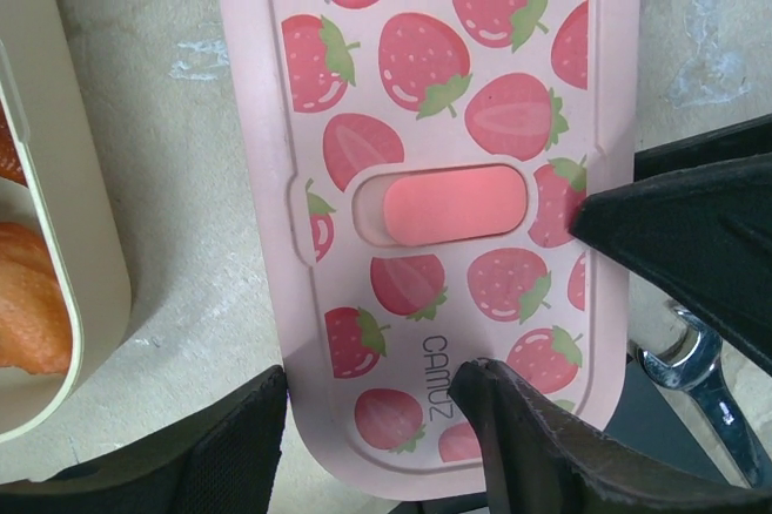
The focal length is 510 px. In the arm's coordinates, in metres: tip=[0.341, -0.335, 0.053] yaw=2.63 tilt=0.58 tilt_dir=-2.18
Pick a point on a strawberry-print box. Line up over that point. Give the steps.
Strawberry-print box: pixel (469, 93)
Where the gripper would land: (389, 368)
Error right in the image ≈ 0.019 m
Error up in the image ≈ 0.076 m
Image right, in the arm's axes = (cos(yaw), sin(yaw)) = (cos(2.63), sin(2.63)) = (-0.872, 0.490)
Image up, in the arm's axes = (-sin(yaw), cos(yaw)) = (-0.490, -0.872)
Move = error right * image right + error up * image up = 0.019 * (-0.872, 0.490) + 0.076 * (-0.490, -0.872) = (-0.054, -0.057) m
Target = tip + move = (0.341, -0.335) + (-0.054, -0.057) = (0.287, -0.392) m
Length of the move = sqrt((-0.054)^2 + (-0.057)^2) = 0.079 m
Lined up already (within 0.02 m)? 0.079 >= 0.02, so no
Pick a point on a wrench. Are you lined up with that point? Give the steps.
Wrench: pixel (693, 374)
Where the gripper would land: (389, 368)
Error right in the image ≈ 0.128 m
Error up in the image ≈ -0.027 m
Image right, in the arm's axes = (cos(yaw), sin(yaw)) = (cos(2.63), sin(2.63)) = (-0.872, 0.490)
Image up, in the arm's axes = (-sin(yaw), cos(yaw)) = (-0.490, -0.872)
Move = error right * image right + error up * image up = 0.128 * (-0.872, 0.490) + (-0.027) * (-0.490, -0.872) = (-0.098, 0.086) m
Target = tip + move = (0.341, -0.335) + (-0.098, 0.086) = (0.243, -0.249) m
Length of the move = sqrt((-0.098)^2 + 0.086^2) = 0.130 m
Lined up (within 0.02 m)? 0.130 >= 0.02, so no
